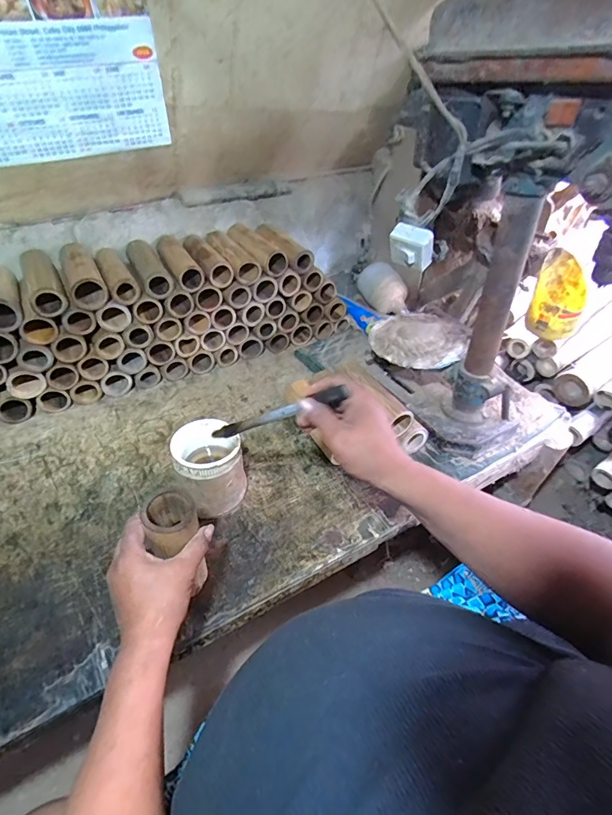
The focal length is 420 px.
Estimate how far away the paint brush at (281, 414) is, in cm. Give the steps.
Edges: (215, 431), (346, 400)
Actual span parallel to the image plane ≈ 15.6 cm
Apparent span = √((346 − 215)² + (431 − 400)²) = 135 px
Depth = focal length × actual span / apparent span = 420 × 15.6 / 135 = 48.5 cm
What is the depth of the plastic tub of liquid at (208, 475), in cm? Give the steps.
Edges: (208, 418), (208, 519)
Actual span parallel to the image plane ≈ 15.4 cm
Apparent span = 519 − 418 = 101 px
Depth = focal length × actual span / apparent span = 420 × 15.4 / 101 = 64.0 cm
